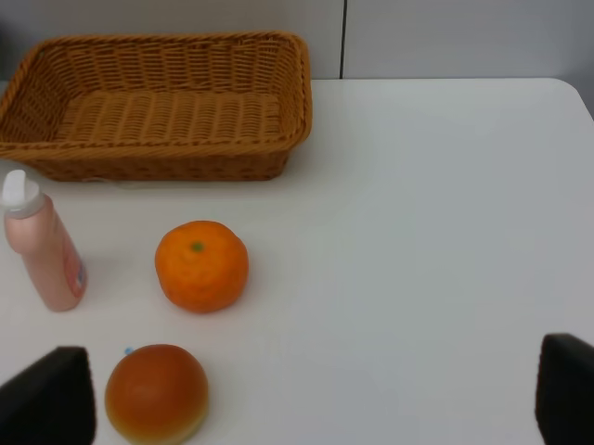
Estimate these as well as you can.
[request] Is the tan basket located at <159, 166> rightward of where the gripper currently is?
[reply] No.
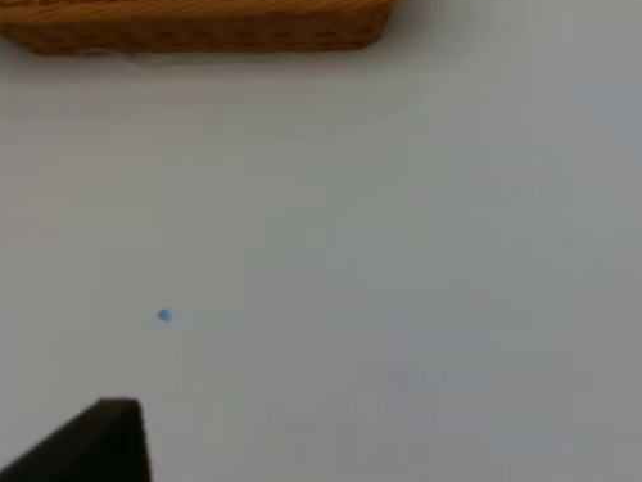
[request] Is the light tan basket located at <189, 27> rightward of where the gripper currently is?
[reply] No.
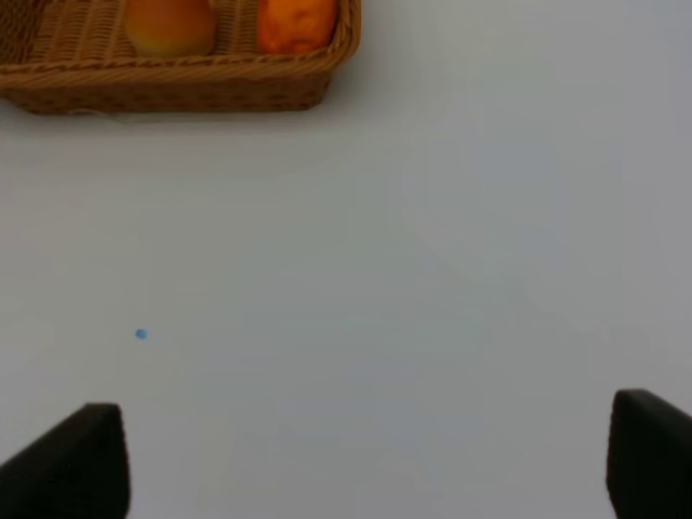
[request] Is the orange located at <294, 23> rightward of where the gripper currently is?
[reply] No.
